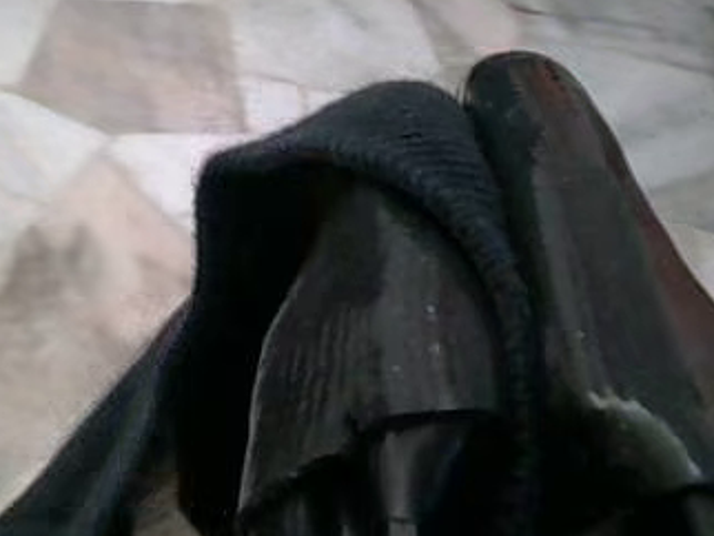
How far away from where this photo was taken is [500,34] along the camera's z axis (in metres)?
1.190

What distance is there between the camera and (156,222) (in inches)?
37.66

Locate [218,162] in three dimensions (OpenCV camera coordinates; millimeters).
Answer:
(-11, -8, 71)

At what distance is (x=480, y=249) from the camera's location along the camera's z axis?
0.209ft

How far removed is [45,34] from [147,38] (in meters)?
0.130

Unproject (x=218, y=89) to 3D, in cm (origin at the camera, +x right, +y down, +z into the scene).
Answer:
(-16.9, -21.8, 108.2)

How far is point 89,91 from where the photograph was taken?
3.493ft

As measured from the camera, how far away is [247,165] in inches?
2.78

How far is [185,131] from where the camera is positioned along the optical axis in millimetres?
1038

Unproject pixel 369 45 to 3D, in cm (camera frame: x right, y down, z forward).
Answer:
(1.6, -29.1, 115.5)

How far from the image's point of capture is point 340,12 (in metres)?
1.190

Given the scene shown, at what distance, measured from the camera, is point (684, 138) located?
1.096 m

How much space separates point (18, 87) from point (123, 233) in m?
0.267

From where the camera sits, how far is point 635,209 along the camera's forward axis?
0.072 meters
